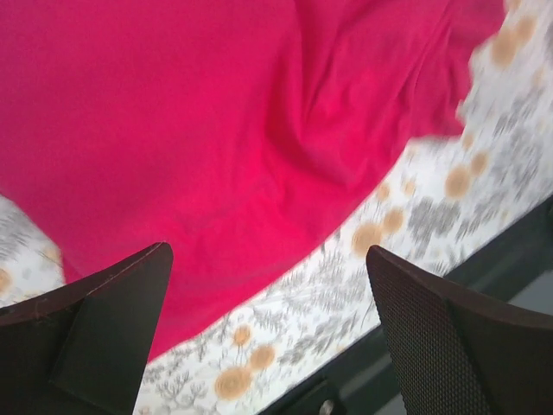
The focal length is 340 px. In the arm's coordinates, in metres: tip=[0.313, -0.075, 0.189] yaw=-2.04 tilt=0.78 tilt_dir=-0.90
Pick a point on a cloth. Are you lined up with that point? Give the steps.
Cloth: at (194, 125)
Going straight down, the gripper lands at: (196, 198)
Error right in the picture ≈ 0.000 m
Error up in the picture ≈ 0.064 m
Picture right, in the arm's axes = (cos(yaw), sin(yaw)) = (cos(-2.04), sin(-2.04)) = (-0.452, -0.892)
Picture up, in the arm's axes = (-sin(yaw), cos(yaw)) = (0.892, -0.452)
Move = error right · picture right + error up · picture up = 0.000 · (-0.452, -0.892) + 0.064 · (0.892, -0.452) = (0.057, -0.029) m
Target = tip + move = (0.313, -0.075) + (0.057, -0.029) = (0.370, -0.104) m
Distance to move = √(0.057² + (-0.029)²) = 0.064 m
Lined up (within 0.02 m)? 0.064 ≥ 0.02, so no
